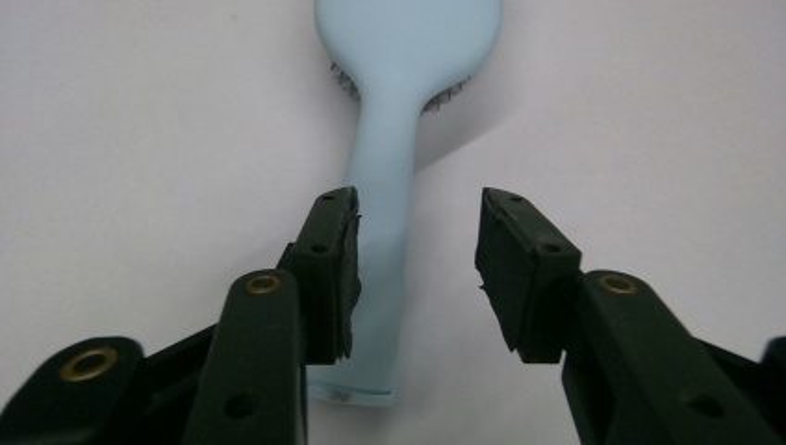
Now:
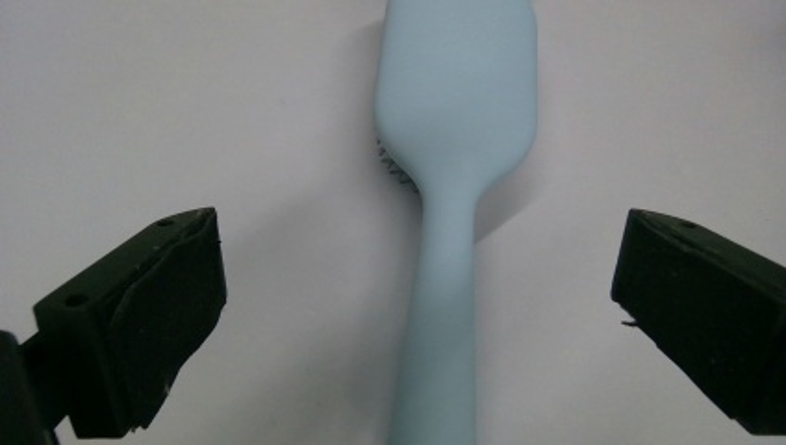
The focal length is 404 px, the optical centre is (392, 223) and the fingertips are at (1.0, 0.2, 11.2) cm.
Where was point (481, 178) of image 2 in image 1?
[427, 79]
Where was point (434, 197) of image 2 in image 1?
[372, 98]
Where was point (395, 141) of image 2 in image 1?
[334, 38]
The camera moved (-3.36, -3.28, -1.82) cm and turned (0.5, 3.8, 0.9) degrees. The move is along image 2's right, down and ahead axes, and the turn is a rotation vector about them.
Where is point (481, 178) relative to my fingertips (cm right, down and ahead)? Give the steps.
Match in image 1: (427, 79)
Lens distortion: small
Without the rotation = (427, 79) rotated by (-0.5, -3.8, -0.9) degrees = (398, 83)
Shift in y = 83 - 178 = -95 px
Pixels from centre = 83 - 223 = -140 px
Depth = (focal length · move down - pixels from centre · move ahead) / shift = (404 · (-3.28) - (-140) · (-1.82)) / (-95) = (-1325.12 - 254.8) / (-95) = -1579.92 / (-95) = 16.6 cm
Right of the camera = (x - centre x) · depth / focal length = (481 - 392) · 16.6 / 404 = 3.7 cm
Down from the camera = (y - centre y) · depth / focal length = (178 - 223) · 16.6 / 404 = -1.8 cm
From the fingertips = (right, down, depth) - fingertips = (3.7, -1.8, 16.6) - (1.0, 0.2, 11.2) = (2.7, -2.0, 5.4) cm
Is that point where the fingertips would close? no
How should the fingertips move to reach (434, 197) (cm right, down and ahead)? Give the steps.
Match in image 1: (372, 98)
Lens distortion: small
Without the rotation = (372, 98) rotated by (-0.5, -3.8, -0.9) degrees = (343, 102)
Shift in y = 102 - 197 = -95 px
Pixels from centre = 102 - 223 = -121 px
Depth = (focal length · move down - pixels from centre · move ahead) / shift = (404 · (-3.28) - (-121) · (-1.82)) / (-95) = (-1325.12 - 220.22) / (-95) = -1545.34 / (-95) = 16.3 cm
Right of the camera = (x - centre x) · depth / focal length = (434 - 392) · 16.3 / 404 = 1.7 cm
Down from the camera = (y - centre y) · depth / focal length = (197 - 223) · 16.3 / 404 = -1.0 cm
From the fingertips = (right, down, depth) - fingertips = (1.7, -1.0, 16.3) - (1.0, 0.2, 11.2) = (0.7, -1.2, 5.1) cm
Is that point where the fingertips would close? no
